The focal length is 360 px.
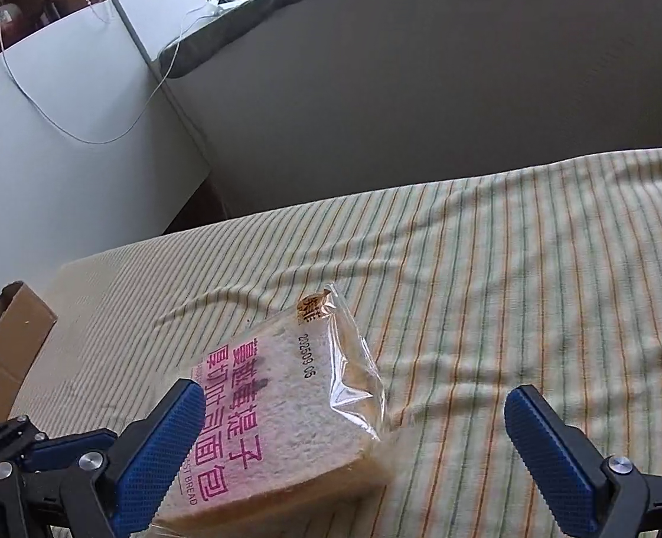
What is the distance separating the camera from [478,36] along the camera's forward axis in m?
0.448

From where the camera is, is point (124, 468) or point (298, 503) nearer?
point (124, 468)

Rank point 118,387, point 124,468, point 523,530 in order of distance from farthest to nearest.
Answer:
point 118,387 → point 523,530 → point 124,468

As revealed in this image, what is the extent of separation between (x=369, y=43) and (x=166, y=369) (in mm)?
553

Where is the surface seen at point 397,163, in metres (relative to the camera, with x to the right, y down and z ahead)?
(0.124, -0.203, 0.667)

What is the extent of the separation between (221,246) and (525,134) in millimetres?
540

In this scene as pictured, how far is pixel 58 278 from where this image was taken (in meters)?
0.445

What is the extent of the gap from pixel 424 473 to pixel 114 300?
312 mm

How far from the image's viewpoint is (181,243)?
32.1cm

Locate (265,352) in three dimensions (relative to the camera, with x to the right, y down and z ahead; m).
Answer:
(-0.027, 0.034, 0.142)

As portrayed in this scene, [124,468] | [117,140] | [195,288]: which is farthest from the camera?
[117,140]

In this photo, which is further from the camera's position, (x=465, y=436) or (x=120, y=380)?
(x=120, y=380)

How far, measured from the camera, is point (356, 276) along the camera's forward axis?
0.201m

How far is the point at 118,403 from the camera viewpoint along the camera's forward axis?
0.208m

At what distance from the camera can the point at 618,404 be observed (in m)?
0.097

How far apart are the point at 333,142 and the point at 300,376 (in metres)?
0.620

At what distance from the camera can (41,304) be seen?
331 millimetres

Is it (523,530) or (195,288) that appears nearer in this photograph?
(523,530)

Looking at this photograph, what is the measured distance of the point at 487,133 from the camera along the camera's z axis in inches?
22.20

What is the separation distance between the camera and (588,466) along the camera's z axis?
57 mm

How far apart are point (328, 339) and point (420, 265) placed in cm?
7.8

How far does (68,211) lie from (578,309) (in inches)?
27.39

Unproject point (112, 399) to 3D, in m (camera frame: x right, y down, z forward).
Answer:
(-0.157, 0.090, 0.212)
